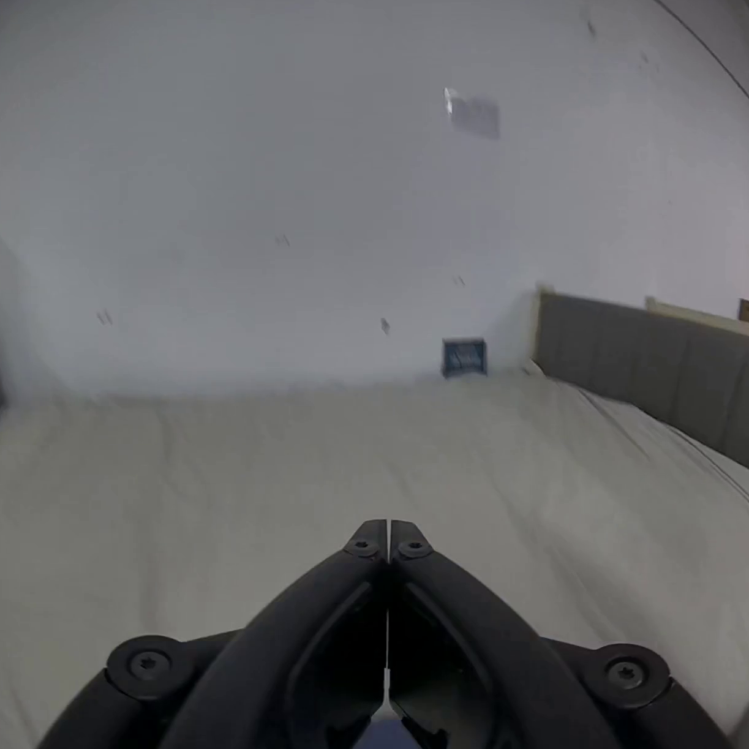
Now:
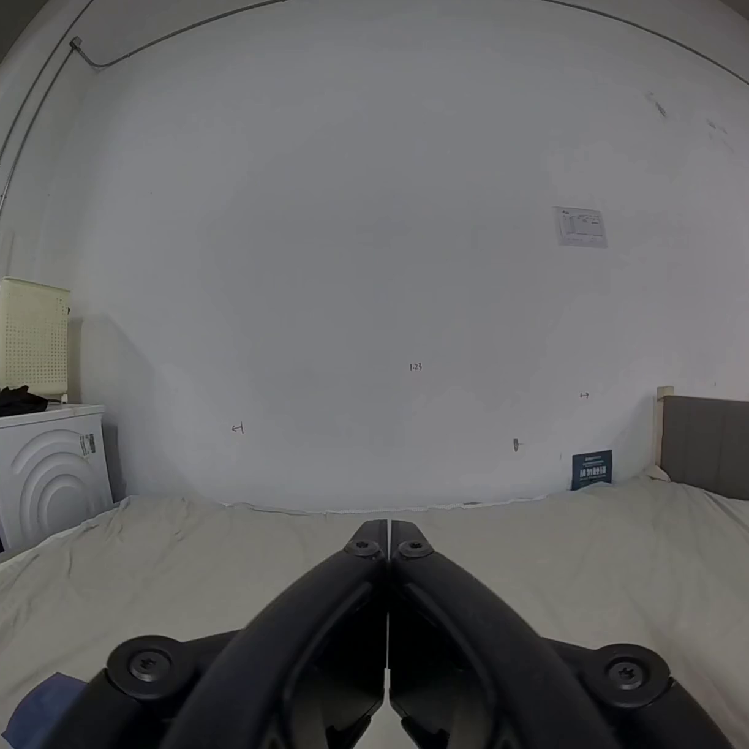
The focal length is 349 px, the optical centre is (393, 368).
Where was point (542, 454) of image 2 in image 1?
[411, 337]
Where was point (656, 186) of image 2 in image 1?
[566, 97]
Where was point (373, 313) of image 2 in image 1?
[241, 186]
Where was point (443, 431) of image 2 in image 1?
[308, 309]
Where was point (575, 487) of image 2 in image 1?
[447, 374]
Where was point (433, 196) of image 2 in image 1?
[320, 71]
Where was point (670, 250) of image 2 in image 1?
[568, 158]
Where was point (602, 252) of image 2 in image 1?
[493, 145]
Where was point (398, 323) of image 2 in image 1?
[266, 197]
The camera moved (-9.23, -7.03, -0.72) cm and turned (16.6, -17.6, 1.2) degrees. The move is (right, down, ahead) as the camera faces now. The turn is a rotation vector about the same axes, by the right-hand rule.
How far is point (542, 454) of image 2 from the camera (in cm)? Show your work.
Match in image 1: (411, 337)
Lens distortion: too large to triangulate
Depth by eye ≈ 114.0 cm
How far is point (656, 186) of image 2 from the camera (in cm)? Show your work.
Match in image 1: (566, 97)
Lens distortion: too large to triangulate
Depth by eye ≈ 113.9 cm
